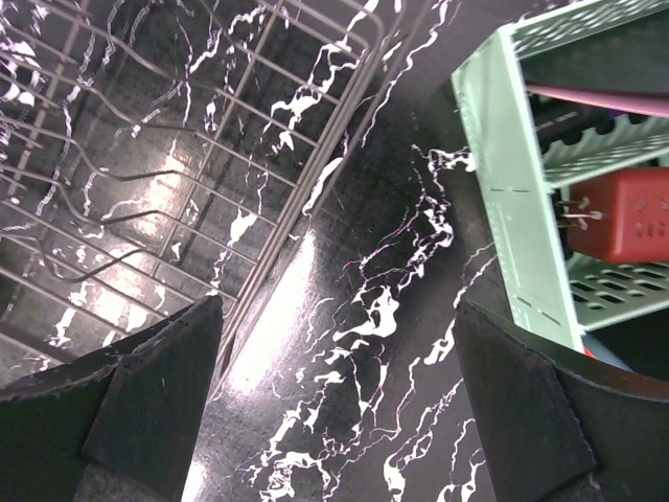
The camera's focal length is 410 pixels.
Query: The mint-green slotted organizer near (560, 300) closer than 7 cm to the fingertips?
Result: No.
